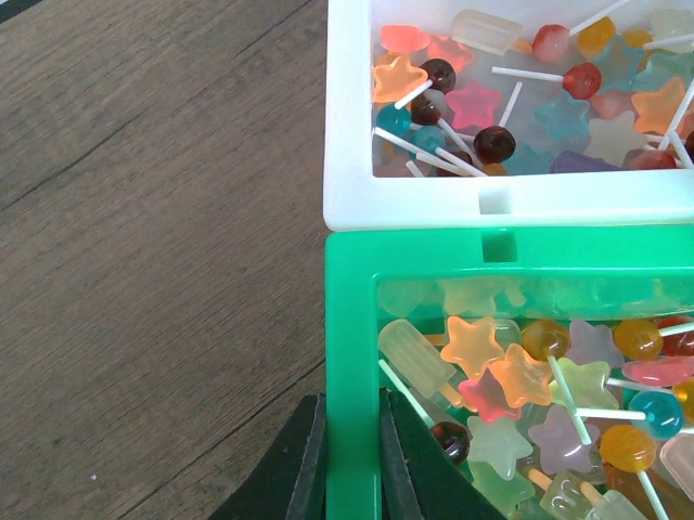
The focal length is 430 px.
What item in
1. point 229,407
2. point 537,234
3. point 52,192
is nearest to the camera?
point 537,234

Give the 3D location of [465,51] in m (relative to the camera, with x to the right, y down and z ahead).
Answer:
(0.047, -0.088, 0.174)

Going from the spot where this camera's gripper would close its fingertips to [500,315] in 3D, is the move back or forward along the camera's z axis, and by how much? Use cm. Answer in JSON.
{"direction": "forward", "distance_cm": 4.3}

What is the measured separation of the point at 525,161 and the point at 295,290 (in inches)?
3.98

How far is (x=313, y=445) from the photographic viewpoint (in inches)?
2.65

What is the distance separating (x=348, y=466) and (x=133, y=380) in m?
0.118

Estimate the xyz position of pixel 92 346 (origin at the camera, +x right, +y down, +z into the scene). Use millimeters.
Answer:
(-102, 32, 166)

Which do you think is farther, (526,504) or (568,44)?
(568,44)

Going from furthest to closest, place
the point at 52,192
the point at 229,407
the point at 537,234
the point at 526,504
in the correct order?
the point at 52,192
the point at 229,407
the point at 526,504
the point at 537,234

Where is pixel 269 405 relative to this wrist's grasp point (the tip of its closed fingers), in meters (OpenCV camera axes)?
(-0.031, 0.018, 0.062)

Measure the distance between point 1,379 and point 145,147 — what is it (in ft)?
0.358

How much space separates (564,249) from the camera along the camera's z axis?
0.083 m

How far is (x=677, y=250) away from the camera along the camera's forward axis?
82 mm

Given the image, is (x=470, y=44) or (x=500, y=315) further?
(x=470, y=44)

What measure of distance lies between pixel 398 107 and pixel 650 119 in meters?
0.094

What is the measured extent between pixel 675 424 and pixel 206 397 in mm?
159

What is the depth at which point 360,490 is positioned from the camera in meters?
0.078

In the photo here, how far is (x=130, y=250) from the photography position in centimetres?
17.4

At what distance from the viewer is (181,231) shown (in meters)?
0.175

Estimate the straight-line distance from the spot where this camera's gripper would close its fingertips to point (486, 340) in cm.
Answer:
6.2

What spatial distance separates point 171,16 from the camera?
0.658 ft

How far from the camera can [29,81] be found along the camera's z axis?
19.7 centimetres

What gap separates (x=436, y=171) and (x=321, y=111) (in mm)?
60

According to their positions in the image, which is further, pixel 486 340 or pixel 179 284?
pixel 179 284

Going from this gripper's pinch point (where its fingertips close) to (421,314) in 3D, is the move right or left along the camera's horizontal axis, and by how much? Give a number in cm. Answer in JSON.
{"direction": "right", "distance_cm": 2.2}

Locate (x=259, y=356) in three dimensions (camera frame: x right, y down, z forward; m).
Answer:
(-0.035, 0.035, 0.161)

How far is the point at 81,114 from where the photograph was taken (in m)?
0.191
